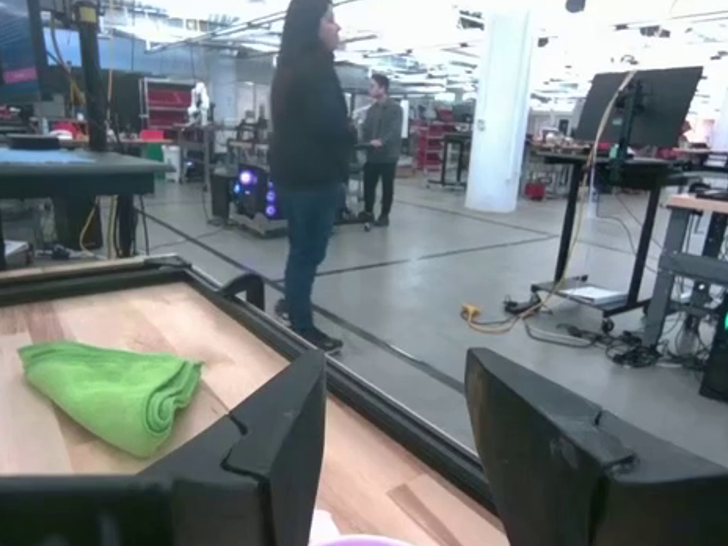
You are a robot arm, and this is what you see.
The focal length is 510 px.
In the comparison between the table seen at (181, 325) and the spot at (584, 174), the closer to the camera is the table seen at (181, 325).
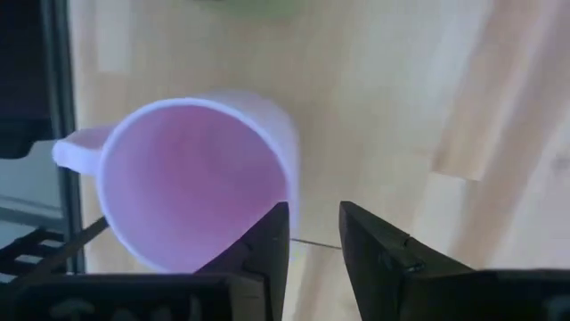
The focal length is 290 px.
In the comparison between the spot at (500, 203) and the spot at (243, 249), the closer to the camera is the spot at (243, 249).
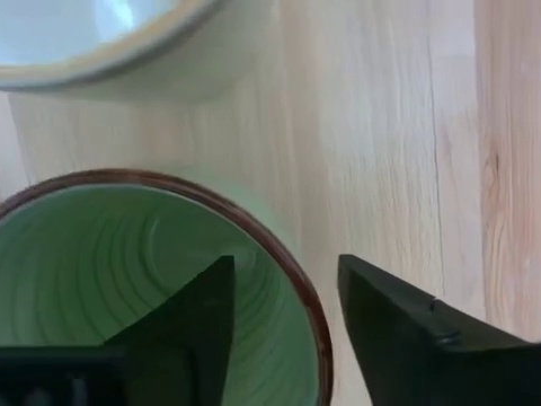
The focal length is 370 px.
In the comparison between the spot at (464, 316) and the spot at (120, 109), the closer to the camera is the spot at (464, 316).
